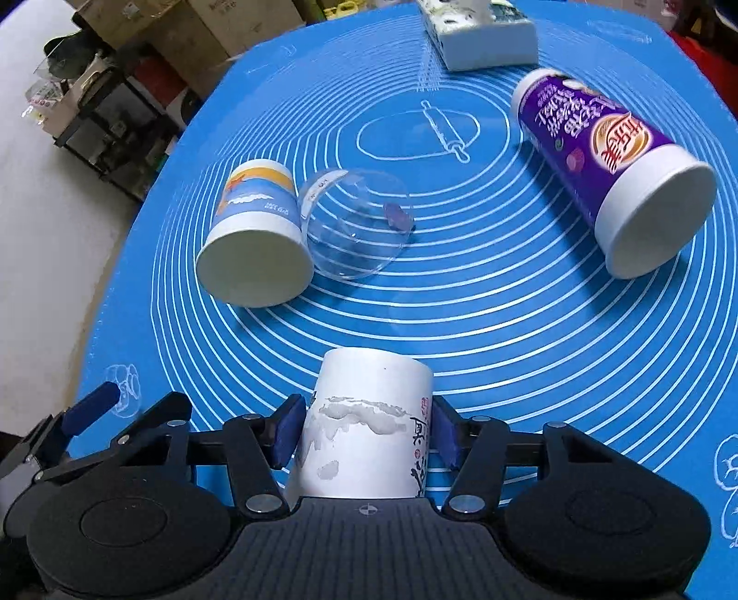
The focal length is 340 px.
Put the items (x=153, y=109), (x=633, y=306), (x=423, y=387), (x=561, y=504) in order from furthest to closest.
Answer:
(x=153, y=109), (x=633, y=306), (x=423, y=387), (x=561, y=504)

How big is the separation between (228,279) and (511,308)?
157 mm

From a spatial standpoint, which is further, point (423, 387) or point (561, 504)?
point (423, 387)

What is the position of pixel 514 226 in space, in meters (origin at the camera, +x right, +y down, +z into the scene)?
(0.086, -0.058, 0.183)

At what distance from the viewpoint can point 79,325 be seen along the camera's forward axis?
95.7 centimetres

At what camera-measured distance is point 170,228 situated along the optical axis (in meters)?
0.301

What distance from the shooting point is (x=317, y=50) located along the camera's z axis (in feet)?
1.138

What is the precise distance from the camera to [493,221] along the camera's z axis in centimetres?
18.8

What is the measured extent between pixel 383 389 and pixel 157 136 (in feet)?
3.870

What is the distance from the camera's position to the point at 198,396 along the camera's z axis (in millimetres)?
219

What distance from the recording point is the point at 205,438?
0.090 m

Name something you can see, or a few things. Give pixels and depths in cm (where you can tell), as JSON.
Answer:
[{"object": "purple cup", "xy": [613, 175], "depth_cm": 10.9}, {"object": "white cup", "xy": [369, 429], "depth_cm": 10.9}, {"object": "blue mat", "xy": [461, 323], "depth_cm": 17.6}, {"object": "clear plastic dome lid", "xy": [355, 226]}]

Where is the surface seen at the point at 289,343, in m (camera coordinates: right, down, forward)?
(-0.047, 0.011, 0.207)

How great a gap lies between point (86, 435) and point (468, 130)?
1.473 feet

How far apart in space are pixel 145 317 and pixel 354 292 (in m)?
0.206

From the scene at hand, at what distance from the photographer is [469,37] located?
0.671 ft

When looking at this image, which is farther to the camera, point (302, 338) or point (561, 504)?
point (302, 338)

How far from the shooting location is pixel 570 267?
0.164 m
